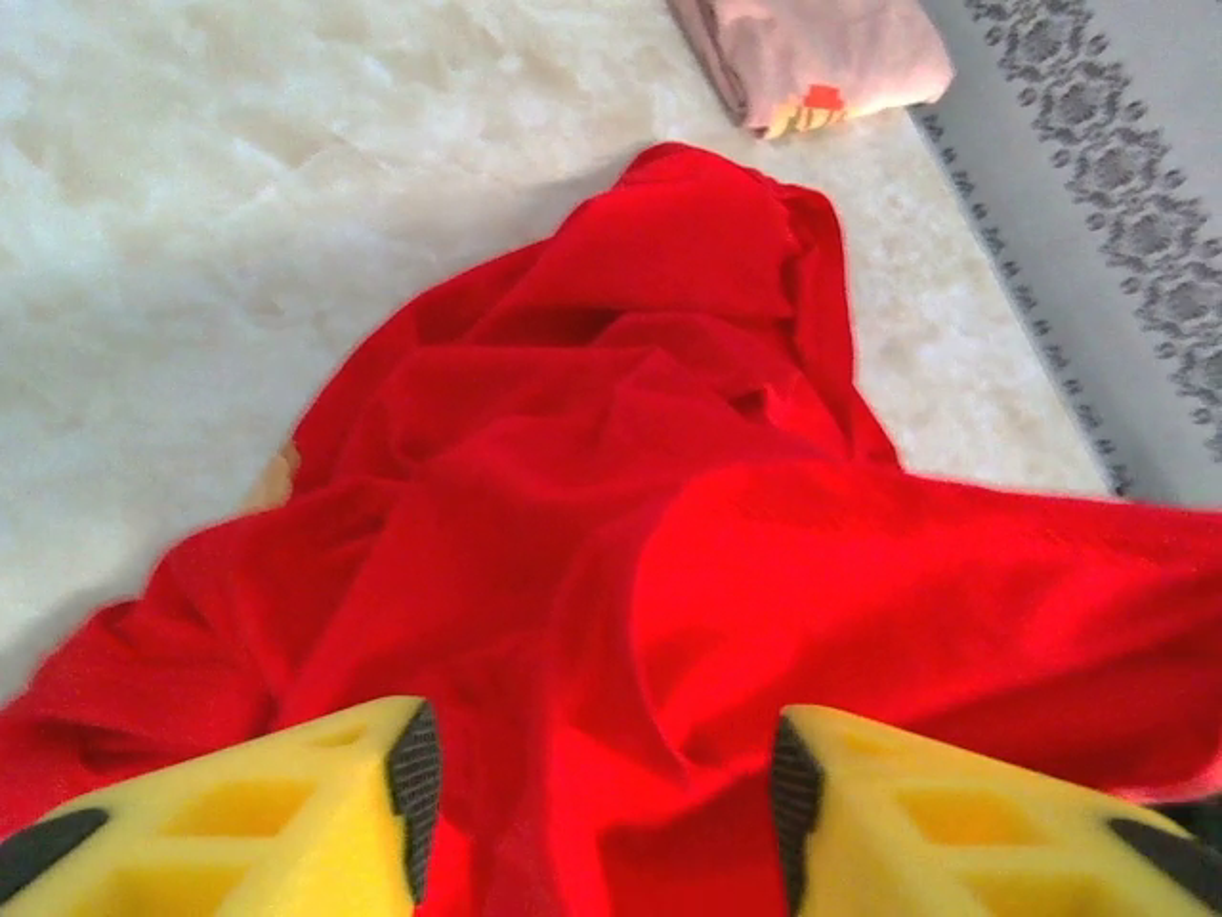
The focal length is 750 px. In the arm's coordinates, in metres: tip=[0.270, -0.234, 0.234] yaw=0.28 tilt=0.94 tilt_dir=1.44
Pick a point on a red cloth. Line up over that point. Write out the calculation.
Red cloth: pixel (493, 524)
Where the gripper would land: (308, 751)
Gap right in the image ≈ 0.033 m
Gap up in the image ≈ 0.069 m
Image right, in the arm's axes = (cos(yaw), sin(yaw)) = (cos(0.28), sin(0.28)) = (0.961, 0.276)
Image up, in the arm's axes = (-sin(yaw), cos(yaw)) = (-0.276, 0.961)
Move = gap right × image right + gap up × image up = 0.033 × (0.961, 0.276) + 0.069 × (-0.276, 0.961) = (0.013, 0.075) m
New position = tip + move = (0.270, -0.234) + (0.013, 0.075) = (0.283, -0.159) m
Distance to move = √(0.013² + 0.075²) = 0.076 m
Lined up already (within 0.02 m)? 0.076 ≥ 0.02, so no
